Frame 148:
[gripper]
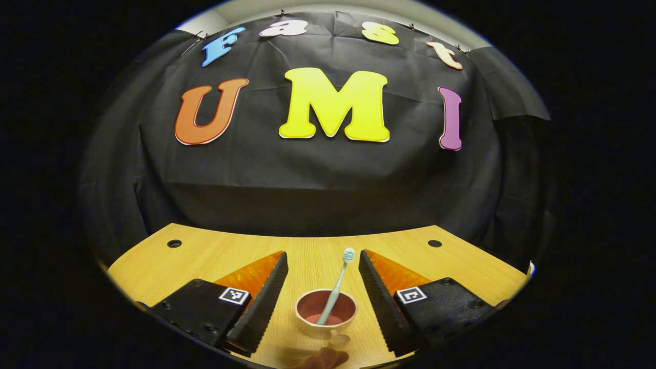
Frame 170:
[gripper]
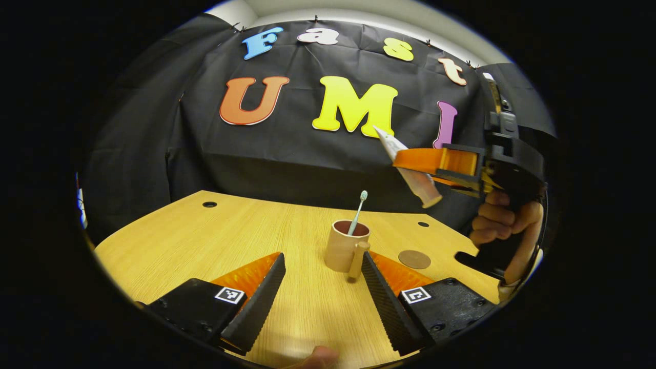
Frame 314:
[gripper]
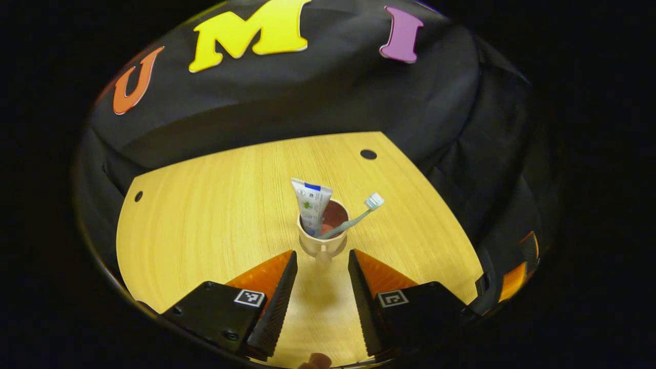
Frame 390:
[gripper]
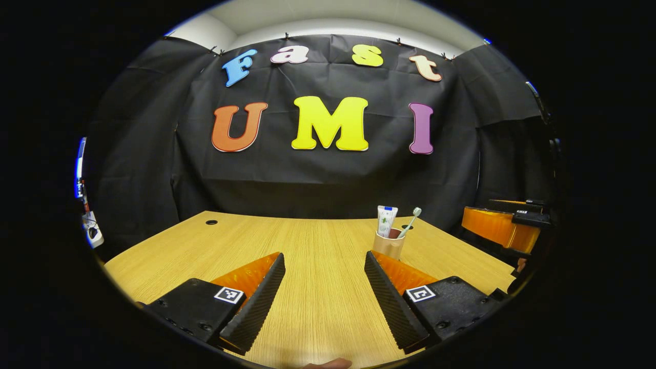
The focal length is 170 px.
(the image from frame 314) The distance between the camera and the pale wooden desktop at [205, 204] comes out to 33 centimetres.
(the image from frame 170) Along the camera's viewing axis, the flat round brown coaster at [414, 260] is 32 centimetres out.
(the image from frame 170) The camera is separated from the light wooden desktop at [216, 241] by 28 centimetres.
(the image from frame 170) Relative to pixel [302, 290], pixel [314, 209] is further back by 40 centimetres.
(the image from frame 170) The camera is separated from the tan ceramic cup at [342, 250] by 27 centimetres.
